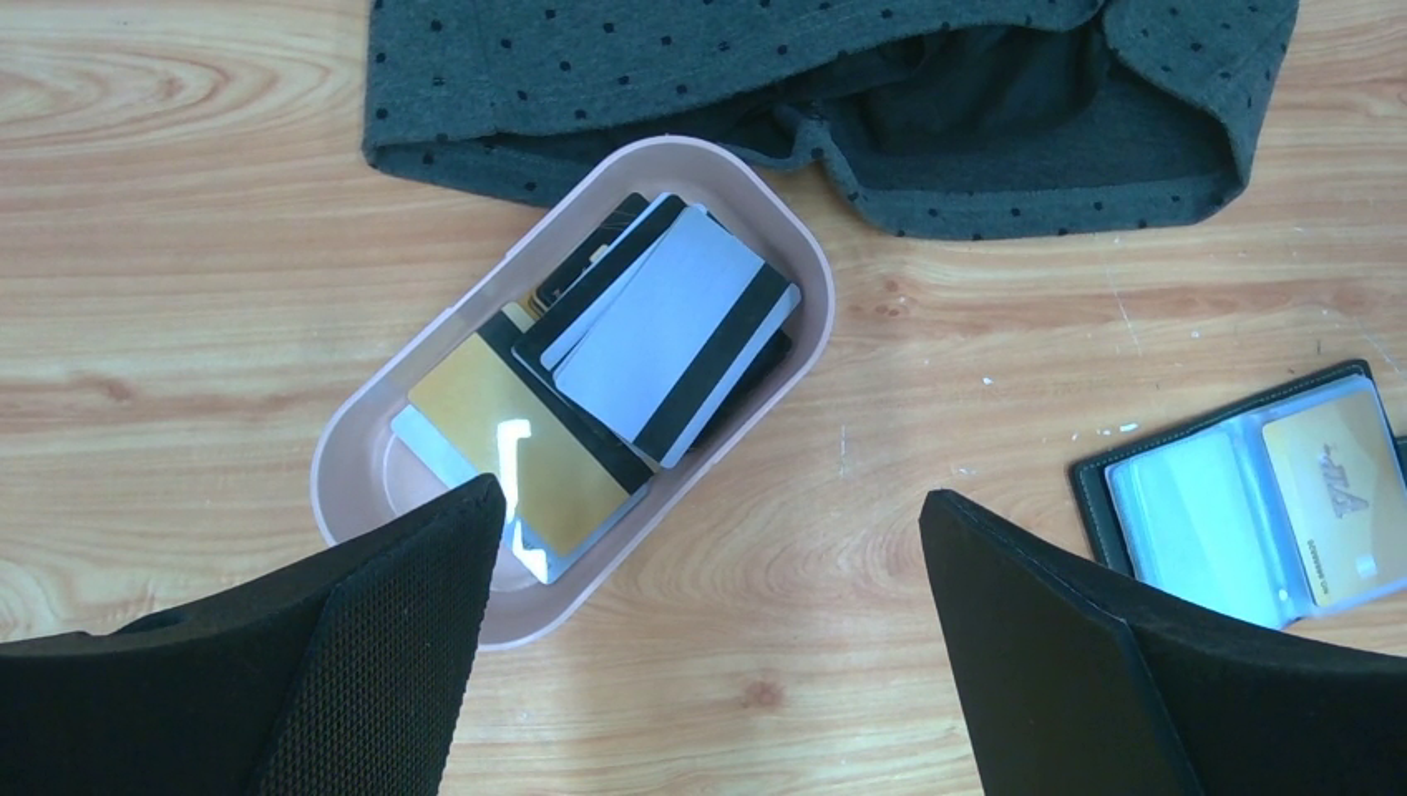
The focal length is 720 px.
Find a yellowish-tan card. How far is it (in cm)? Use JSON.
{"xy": [1326, 443], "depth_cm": 31.3}
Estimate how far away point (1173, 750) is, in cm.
6.8
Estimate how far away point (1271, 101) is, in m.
0.33
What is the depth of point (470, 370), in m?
0.27
